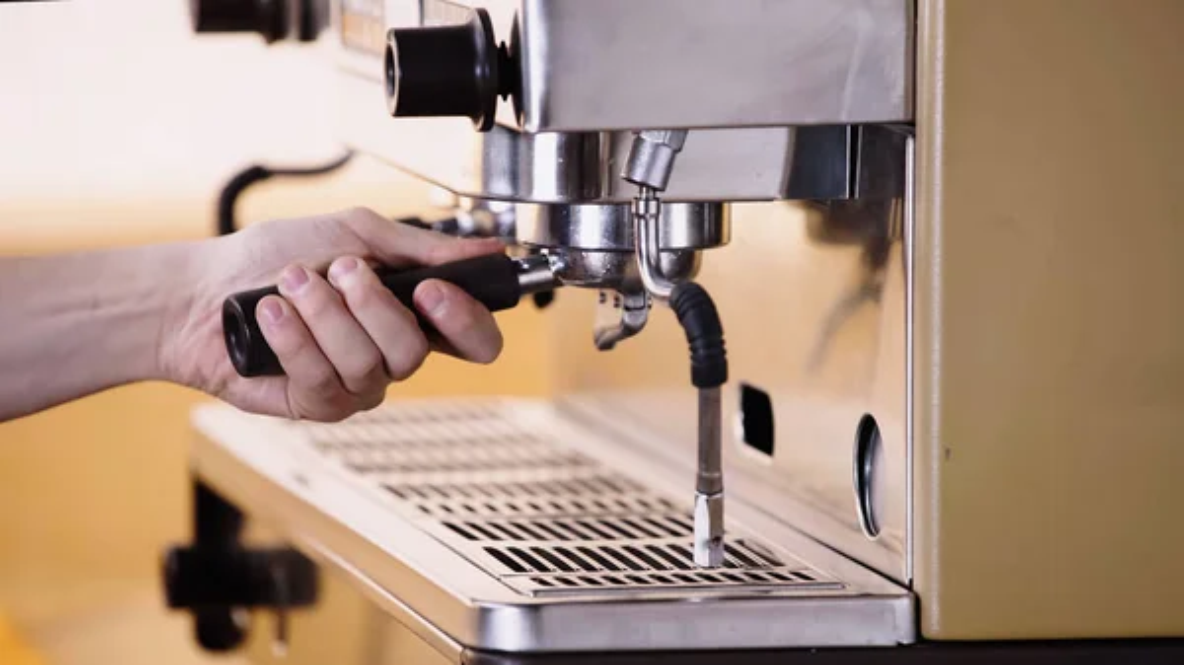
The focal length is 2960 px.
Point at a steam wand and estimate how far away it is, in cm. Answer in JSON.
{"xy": [695, 328], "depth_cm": 132.1}
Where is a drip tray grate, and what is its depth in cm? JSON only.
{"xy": [543, 506], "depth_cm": 164.2}
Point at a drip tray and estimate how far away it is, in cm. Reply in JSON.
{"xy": [545, 531], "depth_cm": 156.9}
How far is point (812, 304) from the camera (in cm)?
152.7
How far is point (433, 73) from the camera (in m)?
1.36
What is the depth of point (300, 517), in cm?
165.1
